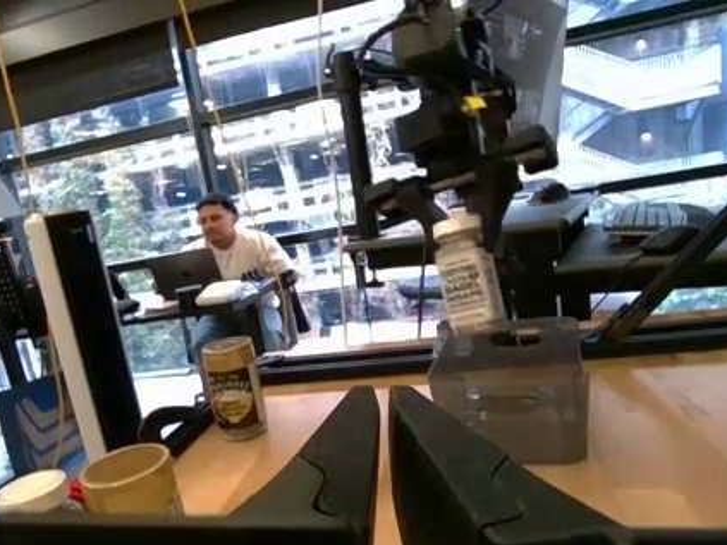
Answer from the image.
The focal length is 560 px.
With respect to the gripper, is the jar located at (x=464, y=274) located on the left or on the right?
right
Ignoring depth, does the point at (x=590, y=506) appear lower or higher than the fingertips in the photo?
lower
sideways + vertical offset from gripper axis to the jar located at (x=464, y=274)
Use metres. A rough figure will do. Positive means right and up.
[0.12, -0.08]
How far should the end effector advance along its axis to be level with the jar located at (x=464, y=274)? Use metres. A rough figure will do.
0.39
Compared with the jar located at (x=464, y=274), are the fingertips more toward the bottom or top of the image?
bottom
